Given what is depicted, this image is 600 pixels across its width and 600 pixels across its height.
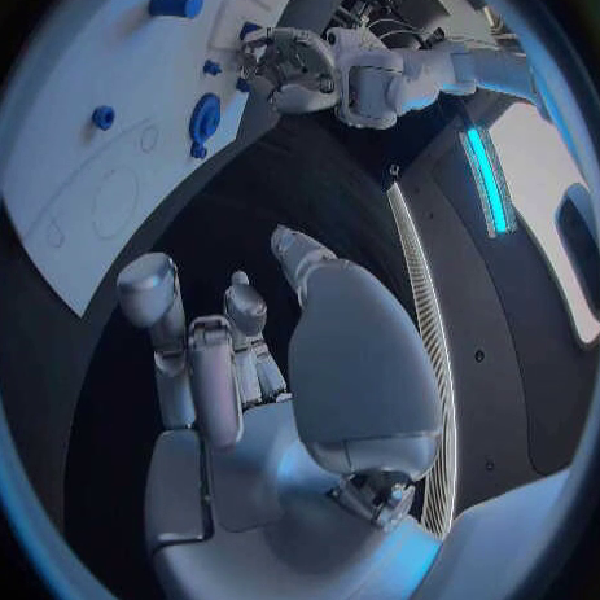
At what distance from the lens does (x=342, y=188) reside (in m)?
1.517

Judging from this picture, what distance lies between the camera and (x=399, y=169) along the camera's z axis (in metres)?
2.460

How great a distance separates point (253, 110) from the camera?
0.327 metres

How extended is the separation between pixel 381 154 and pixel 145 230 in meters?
3.319

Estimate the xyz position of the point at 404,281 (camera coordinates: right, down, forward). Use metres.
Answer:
(1.114, -0.153, 1.663)

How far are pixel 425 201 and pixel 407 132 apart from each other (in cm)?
101.3

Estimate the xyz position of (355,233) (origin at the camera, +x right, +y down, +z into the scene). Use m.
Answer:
(0.450, -0.426, 1.333)

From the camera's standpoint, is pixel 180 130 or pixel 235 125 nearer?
pixel 180 130

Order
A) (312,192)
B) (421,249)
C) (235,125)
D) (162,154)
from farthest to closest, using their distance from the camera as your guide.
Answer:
(421,249), (312,192), (235,125), (162,154)

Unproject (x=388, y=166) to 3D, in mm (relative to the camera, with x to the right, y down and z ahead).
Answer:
(1559, -1866, 2506)

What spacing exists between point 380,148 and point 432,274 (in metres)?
1.946

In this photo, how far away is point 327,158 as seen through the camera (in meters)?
1.599

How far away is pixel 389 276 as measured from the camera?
4.768 ft

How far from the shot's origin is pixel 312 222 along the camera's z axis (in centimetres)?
105.7

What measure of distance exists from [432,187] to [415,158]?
798mm

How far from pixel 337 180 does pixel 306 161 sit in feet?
1.212

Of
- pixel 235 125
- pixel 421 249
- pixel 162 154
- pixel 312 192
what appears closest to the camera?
pixel 162 154

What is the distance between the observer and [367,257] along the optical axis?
51.75 inches

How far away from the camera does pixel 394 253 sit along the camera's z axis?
68.57 inches

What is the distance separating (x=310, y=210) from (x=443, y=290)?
1.438 m

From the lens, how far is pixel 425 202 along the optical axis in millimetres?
1867

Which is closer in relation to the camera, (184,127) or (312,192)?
(184,127)

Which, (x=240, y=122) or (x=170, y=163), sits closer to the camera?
(x=170, y=163)
